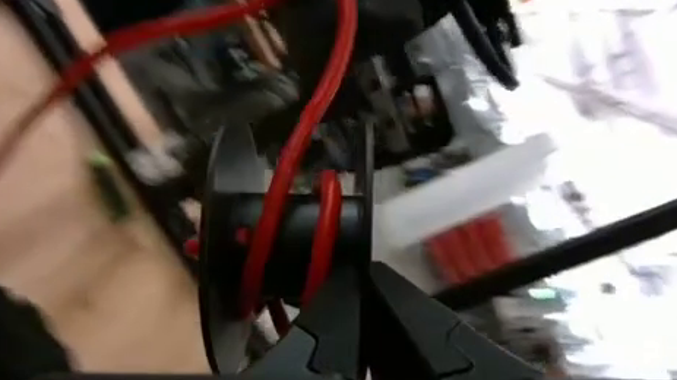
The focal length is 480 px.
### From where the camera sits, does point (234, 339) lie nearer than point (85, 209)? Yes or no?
Yes

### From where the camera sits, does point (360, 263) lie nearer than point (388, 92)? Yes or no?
Yes

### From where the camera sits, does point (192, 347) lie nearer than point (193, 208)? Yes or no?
Yes

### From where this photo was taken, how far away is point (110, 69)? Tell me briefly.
I'd estimate 0.818 metres.

